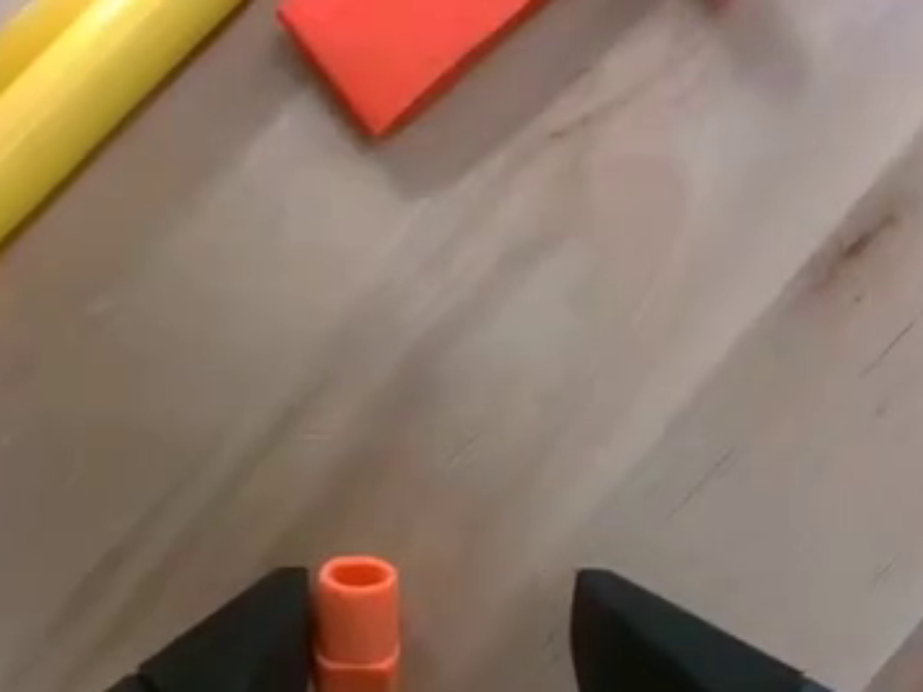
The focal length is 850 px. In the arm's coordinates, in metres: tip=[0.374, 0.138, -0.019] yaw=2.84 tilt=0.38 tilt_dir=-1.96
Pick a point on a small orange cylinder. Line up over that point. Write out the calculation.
Small orange cylinder: at (357, 641)
Where the gripper would land: (455, 611)
Gap right in the image ≈ -0.013 m
Gap up in the image ≈ -0.001 m
Image right, in the arm's axes = (cos(yaw), sin(yaw)) = (cos(2.84), sin(2.84)) = (-0.955, 0.297)
Image up, in the arm's axes = (-sin(yaw), cos(yaw)) = (-0.297, -0.955)
Move = gap right · image right + gap up · image up = -0.013 · (-0.955, 0.297) + (-0.001) · (-0.297, -0.955) = (0.013, -0.003) m
New position = tip + move = (0.374, 0.138) + (0.013, -0.003) = (0.387, 0.135) m
Length of the move = √(0.013² + (-0.003)²) = 0.013 m
Already lined up (within 0.02 m)? 0.013 < 0.02, so yes
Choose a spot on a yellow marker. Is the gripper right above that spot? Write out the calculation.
Yellow marker: at (35, 118)
Where the gripper would land: (455, 611)
Gap right in the image ≈ -0.048 m
Gap up in the image ≈ 0.058 m
Image right, in the arm's axes = (cos(yaw), sin(yaw)) = (cos(2.84), sin(2.84)) = (-0.955, 0.297)
Image up, in the arm's axes = (-sin(yaw), cos(yaw)) = (-0.297, -0.955)
Move = gap right · image right + gap up · image up = -0.048 · (-0.955, 0.297) + 0.058 · (-0.297, -0.955) = (0.029, -0.070) m
New position = tip + move = (0.374, 0.138) + (0.029, -0.070) = (0.403, 0.068) m
Length of the move = √(0.029² + (-0.070)²) = 0.076 m
Lined up (within 0.02 m)? 0.076 ≥ 0.02, so no
